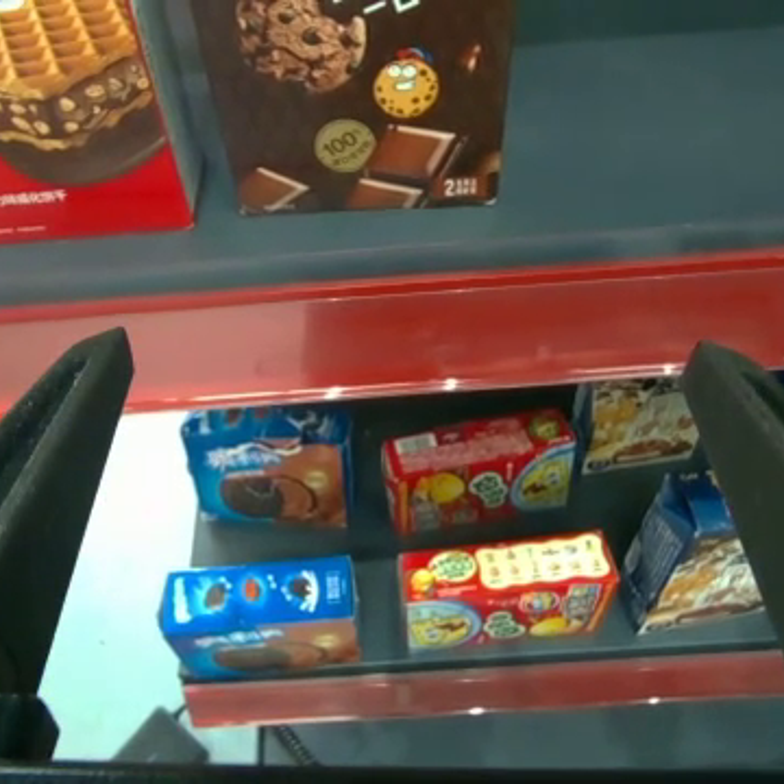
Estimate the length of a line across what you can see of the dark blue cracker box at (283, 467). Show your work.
Physical span ≈ 12.3 cm
Endpoints: (190, 467), (349, 467)
Span in pixels = 349 − 190 = 159 px
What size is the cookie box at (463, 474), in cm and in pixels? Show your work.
Physical span ≈ 14.4 cm
Endpoints: (386, 490), (574, 452)
Span in pixels = √((574 − 386)² + (490 − 452)²) = 192 px
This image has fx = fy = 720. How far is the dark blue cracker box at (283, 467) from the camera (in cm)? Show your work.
Distance = focal length × physical span / span in pixels = 720 × 12.3 / 159 = 55.7 cm
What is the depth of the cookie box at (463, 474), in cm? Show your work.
Distance = focal length × physical span / span in pixels = 720 × 14.4 / 192 = 54.0 cm
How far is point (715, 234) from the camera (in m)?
0.222
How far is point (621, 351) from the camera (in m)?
0.232
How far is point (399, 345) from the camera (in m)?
0.229
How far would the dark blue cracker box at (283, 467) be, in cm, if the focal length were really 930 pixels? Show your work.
Distance = focal length × physical span / span in pixels = 930 × 12.3 / 159 = 71.9 cm
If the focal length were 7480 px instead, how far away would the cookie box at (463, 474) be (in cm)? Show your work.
Distance = focal length × physical span / span in pixels = 7480 × 14.4 / 192 = 561.0 cm
